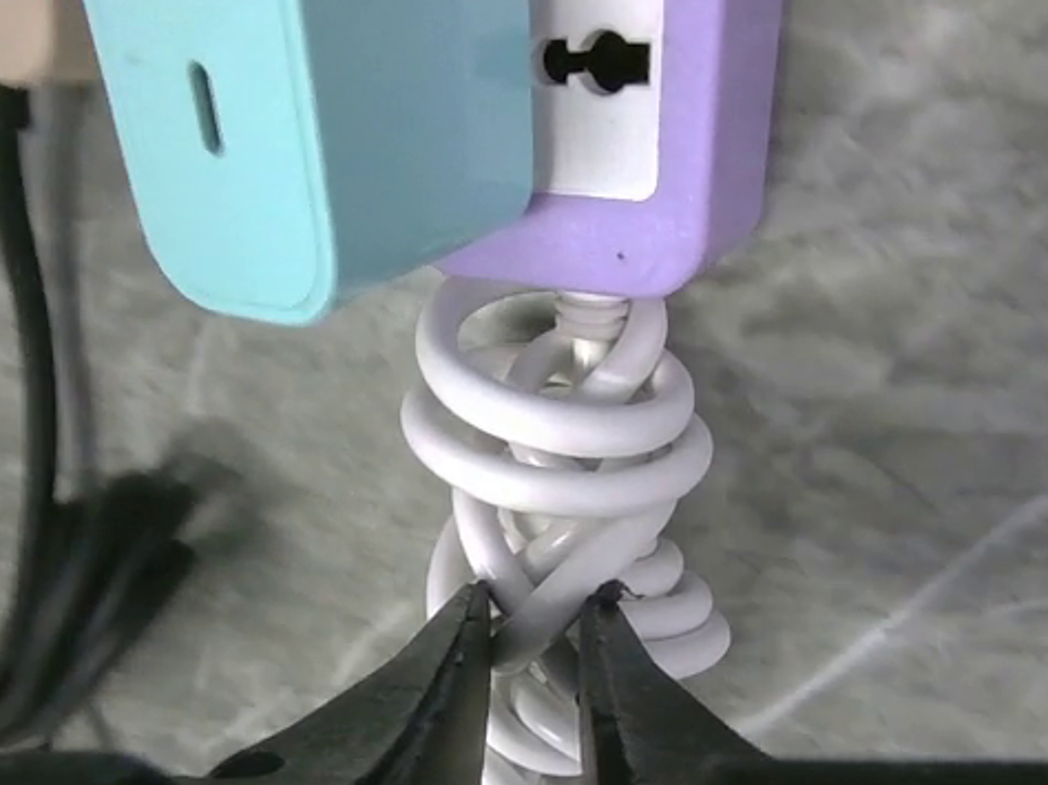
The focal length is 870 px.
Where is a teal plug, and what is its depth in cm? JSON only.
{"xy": [323, 129], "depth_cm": 8.0}
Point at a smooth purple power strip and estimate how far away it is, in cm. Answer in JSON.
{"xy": [575, 244], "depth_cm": 12.3}
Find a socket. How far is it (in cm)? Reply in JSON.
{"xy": [648, 178], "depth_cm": 11.5}
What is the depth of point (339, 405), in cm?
19.1
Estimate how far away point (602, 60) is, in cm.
11.1
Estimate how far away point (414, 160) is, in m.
0.092
